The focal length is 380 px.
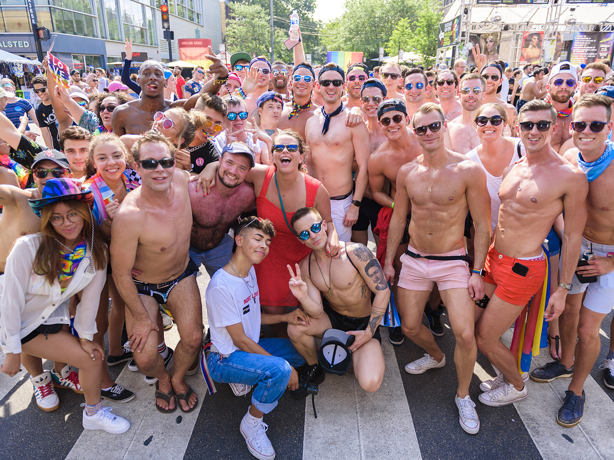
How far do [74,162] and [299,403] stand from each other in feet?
9.83

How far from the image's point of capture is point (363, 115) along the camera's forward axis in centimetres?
512

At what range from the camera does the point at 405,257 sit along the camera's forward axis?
11.8 ft

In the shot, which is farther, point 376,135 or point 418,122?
point 376,135

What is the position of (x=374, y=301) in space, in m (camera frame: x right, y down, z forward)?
(0.59, 0.63, 3.39)

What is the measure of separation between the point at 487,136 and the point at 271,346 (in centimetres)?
284

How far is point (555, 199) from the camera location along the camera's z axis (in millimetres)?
2883

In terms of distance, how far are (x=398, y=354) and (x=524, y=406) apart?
1141 millimetres

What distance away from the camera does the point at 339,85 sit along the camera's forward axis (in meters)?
4.66

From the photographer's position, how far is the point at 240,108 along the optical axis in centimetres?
423

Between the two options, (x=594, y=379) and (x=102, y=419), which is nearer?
(x=102, y=419)

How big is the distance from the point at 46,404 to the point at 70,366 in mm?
338

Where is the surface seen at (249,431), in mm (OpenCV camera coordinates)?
(-423, 1472, 2798)

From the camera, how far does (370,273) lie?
11.1 ft

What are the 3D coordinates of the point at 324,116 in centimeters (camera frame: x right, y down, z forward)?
(21, -139, 467)

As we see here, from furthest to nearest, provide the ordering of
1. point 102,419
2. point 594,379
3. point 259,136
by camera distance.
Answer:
point 259,136 → point 594,379 → point 102,419

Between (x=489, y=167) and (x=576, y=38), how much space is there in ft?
85.1

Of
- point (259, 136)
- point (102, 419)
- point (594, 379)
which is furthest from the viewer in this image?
point (259, 136)

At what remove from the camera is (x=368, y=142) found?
4.54m

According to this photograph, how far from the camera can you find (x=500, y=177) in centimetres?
373

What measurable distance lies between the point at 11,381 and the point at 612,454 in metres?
4.84

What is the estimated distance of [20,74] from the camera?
2085 centimetres
